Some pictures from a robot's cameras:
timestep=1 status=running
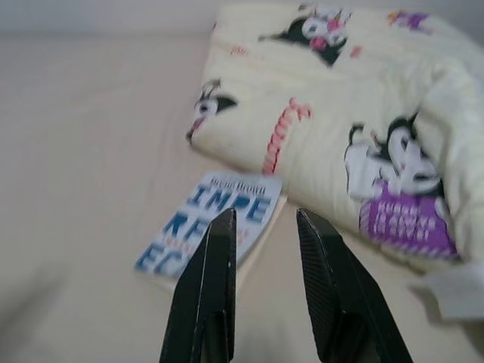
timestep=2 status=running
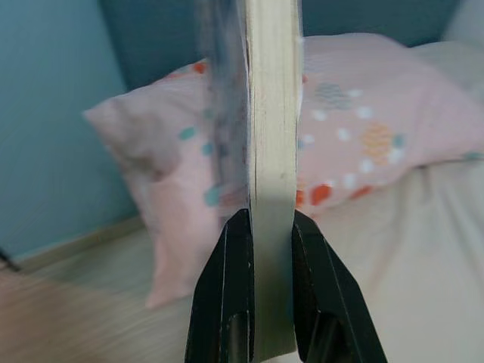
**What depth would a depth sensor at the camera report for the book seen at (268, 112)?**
about 8.2 centimeters

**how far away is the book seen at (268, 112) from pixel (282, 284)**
about 4.6 centimeters

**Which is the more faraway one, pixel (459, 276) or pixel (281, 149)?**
pixel (459, 276)

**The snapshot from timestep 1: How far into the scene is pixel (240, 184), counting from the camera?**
about 49.5 centimeters

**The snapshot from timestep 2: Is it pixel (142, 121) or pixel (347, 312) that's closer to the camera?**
pixel (347, 312)

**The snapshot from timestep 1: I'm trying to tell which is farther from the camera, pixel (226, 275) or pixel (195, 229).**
pixel (195, 229)

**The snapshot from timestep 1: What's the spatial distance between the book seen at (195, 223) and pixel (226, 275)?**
about 38.8 centimeters

